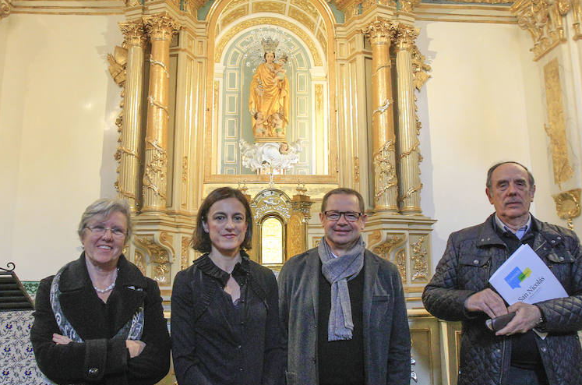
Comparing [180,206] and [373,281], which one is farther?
[180,206]

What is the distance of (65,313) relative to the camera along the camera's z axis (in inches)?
75.4

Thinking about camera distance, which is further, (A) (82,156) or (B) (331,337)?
(A) (82,156)

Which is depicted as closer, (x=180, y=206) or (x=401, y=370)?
(x=401, y=370)

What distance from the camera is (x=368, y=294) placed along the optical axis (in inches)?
81.5

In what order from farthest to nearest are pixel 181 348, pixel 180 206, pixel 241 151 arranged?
pixel 241 151 > pixel 180 206 > pixel 181 348

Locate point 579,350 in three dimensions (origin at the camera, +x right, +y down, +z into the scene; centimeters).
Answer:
(113, 62, 201)

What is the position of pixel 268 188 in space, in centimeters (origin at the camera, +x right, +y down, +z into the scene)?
(-23, -4, 523)

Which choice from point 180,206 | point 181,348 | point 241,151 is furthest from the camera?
point 241,151

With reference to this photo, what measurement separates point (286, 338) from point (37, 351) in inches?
35.5

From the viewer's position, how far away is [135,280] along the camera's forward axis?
6.66 ft

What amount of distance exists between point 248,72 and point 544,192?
3.69m

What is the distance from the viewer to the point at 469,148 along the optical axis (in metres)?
5.66

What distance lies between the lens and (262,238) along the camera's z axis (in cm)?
519

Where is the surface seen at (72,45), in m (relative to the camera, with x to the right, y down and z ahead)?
(-2.36, -1.59, 5.56)

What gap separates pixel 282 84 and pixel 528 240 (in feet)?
14.5

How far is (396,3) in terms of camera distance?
5.53 metres

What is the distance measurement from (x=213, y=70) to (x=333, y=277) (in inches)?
163

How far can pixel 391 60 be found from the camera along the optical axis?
557cm

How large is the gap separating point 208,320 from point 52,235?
3921mm

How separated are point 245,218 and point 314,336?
54 cm

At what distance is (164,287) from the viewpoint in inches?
189

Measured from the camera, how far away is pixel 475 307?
198cm
